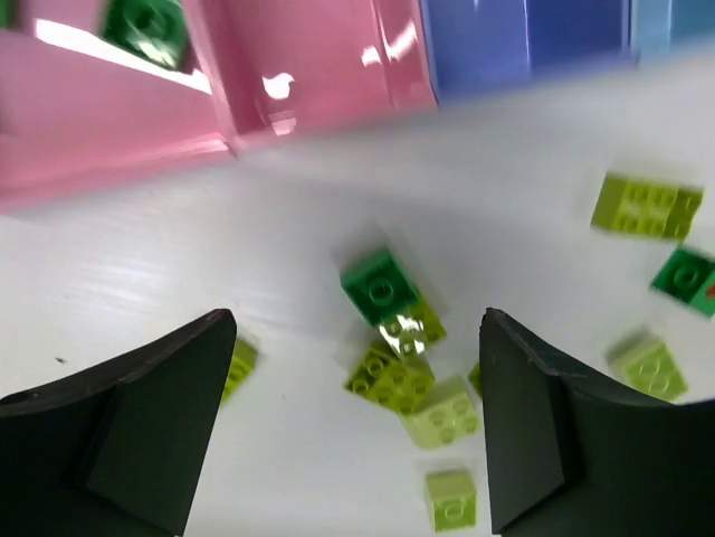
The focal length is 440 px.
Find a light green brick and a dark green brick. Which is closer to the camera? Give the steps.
Light green brick: at (450, 489), depth ≈ 29.9 cm
Dark green brick: at (381, 291), depth ≈ 24.0 cm
Comparison: 24.0 < 29.9
Closer: dark green brick
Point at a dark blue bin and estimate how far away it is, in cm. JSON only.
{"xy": [487, 45], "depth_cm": 21.7}
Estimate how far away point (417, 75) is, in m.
0.16
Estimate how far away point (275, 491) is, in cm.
30.5
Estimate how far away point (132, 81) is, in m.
0.21
